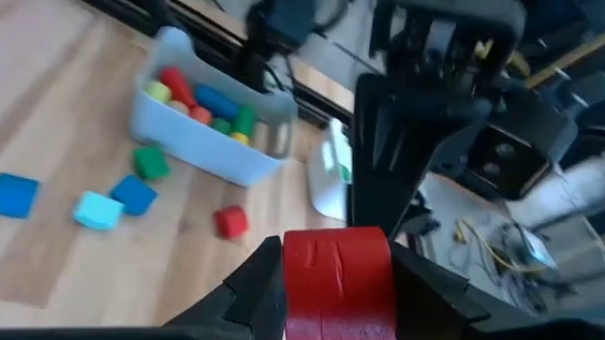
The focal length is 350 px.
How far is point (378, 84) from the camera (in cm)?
16.1
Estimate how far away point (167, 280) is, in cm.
36.0
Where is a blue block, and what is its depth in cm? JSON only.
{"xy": [12, 191], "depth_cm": 30.2}
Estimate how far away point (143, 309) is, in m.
0.332
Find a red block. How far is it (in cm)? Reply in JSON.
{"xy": [336, 259], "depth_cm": 9.4}
